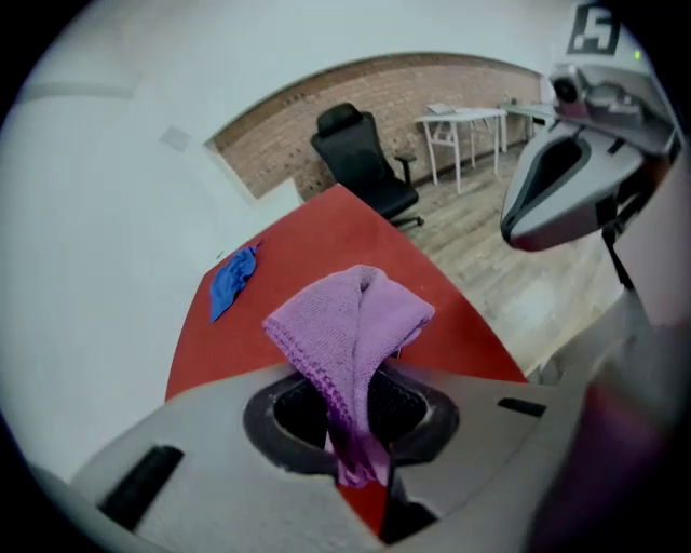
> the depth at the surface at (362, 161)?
approximately 1156 millimeters
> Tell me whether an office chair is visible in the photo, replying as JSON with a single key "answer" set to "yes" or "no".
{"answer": "yes"}
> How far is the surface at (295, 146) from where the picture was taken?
approximately 1216 millimeters
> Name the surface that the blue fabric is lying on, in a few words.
the red tabletop
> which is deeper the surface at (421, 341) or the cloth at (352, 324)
the surface at (421, 341)
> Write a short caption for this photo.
Gripper holding a purple cloth
